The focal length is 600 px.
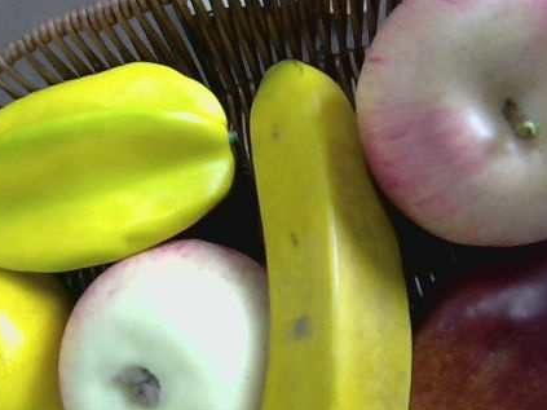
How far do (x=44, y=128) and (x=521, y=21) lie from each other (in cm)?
13.7

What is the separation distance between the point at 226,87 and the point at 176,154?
0.190 feet

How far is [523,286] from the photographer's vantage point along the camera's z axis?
178mm

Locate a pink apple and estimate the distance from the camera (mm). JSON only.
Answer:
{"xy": [510, 93], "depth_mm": 156}

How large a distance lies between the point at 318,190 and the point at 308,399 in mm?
58

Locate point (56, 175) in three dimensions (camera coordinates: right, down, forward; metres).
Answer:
(-0.068, -0.009, 0.187)

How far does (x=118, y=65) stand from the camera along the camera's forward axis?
0.741 feet

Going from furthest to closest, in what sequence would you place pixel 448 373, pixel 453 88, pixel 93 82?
pixel 93 82
pixel 448 373
pixel 453 88

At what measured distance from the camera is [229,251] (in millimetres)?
199

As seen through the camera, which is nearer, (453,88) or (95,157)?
(453,88)

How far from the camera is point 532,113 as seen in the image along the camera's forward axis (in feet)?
0.51

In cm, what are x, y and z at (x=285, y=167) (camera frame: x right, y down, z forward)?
(0.3, -1.1, 18.2)

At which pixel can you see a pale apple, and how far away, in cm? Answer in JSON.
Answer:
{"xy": [166, 384], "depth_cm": 16.9}

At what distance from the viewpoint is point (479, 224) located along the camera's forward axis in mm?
164

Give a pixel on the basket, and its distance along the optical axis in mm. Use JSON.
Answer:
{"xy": [96, 42], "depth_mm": 218}

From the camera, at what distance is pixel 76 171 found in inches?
7.34

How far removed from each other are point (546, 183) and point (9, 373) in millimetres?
164

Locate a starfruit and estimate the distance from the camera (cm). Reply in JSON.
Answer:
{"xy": [87, 163], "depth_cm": 18.6}

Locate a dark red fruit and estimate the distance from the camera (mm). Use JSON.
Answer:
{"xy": [520, 375], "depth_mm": 173}

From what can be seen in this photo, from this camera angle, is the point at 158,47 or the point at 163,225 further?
the point at 158,47

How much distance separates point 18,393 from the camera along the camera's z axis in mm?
180

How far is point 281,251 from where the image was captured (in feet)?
0.57
